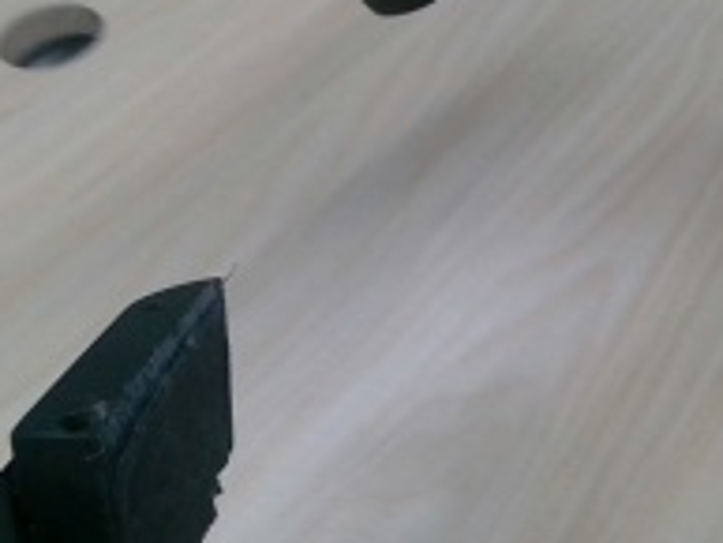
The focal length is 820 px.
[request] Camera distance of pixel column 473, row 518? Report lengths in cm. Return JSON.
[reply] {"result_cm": 23.8}
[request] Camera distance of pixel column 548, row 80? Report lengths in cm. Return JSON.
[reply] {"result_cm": 35.1}
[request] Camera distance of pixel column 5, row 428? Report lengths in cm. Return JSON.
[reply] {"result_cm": 26.9}
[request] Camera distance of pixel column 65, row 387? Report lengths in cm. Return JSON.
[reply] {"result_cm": 7.7}
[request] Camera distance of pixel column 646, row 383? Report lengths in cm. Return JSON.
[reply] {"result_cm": 25.9}
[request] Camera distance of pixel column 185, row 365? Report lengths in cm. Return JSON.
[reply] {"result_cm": 8.5}
